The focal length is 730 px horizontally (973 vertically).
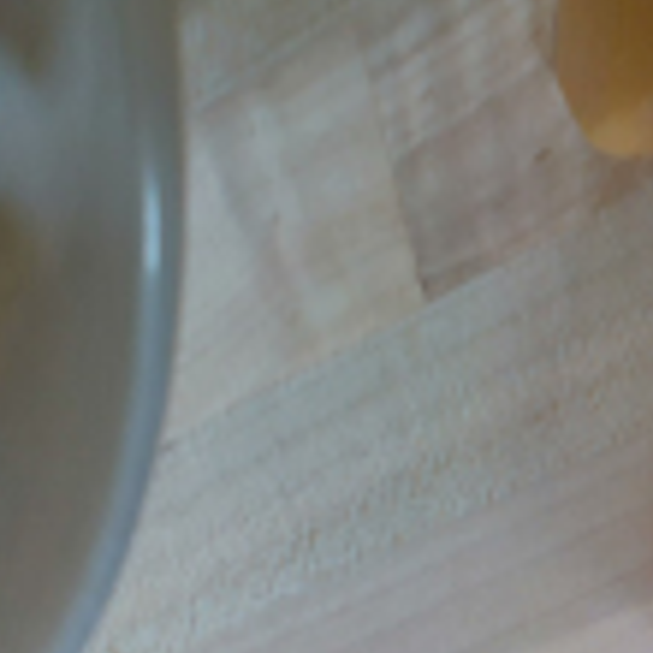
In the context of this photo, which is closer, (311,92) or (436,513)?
(311,92)

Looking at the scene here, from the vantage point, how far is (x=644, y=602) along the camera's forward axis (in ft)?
0.453

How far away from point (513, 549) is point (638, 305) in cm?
4.0

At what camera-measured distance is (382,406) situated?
11.2 cm

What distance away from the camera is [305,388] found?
0.110m

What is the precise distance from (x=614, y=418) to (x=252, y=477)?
0.058m

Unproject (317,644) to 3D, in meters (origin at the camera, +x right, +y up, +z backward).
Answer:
(-0.002, -0.044, -0.137)

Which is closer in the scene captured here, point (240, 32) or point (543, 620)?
point (240, 32)

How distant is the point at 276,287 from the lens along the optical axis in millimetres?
101

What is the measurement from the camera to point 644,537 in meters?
0.130

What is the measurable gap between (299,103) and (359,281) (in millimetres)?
21

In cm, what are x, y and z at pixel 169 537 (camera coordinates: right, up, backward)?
(-2.6, -2.6, -12.2)

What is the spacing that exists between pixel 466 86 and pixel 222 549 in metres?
0.070

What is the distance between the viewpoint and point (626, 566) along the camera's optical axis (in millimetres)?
133

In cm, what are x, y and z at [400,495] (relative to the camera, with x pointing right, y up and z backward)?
(1.2, -2.1, -12.1)

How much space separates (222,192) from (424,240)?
27 millimetres

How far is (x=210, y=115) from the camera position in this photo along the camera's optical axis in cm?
9.1

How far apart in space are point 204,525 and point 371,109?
0.060 m

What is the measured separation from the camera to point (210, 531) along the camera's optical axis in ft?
0.401

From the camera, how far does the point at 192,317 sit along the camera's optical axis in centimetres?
10.2

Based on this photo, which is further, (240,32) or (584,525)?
(584,525)
